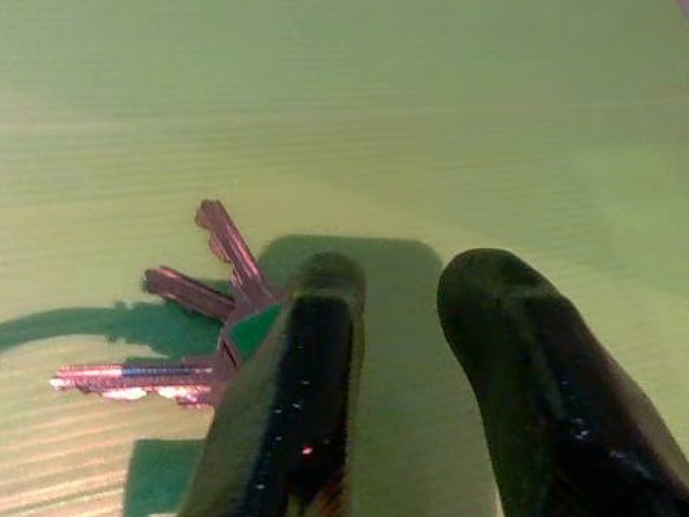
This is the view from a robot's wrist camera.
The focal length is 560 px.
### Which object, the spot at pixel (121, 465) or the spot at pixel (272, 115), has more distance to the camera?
spot at pixel (272, 115)

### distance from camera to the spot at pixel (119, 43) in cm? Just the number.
15.2

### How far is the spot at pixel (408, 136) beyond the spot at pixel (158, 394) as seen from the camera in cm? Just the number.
4.5

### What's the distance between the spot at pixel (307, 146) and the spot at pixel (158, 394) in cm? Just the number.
7.4

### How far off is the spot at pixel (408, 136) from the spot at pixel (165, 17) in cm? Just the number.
7.7

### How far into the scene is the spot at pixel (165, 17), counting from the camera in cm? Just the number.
15.8

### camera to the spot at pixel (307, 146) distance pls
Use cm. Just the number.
15.3

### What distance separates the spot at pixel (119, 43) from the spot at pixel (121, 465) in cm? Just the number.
10.8

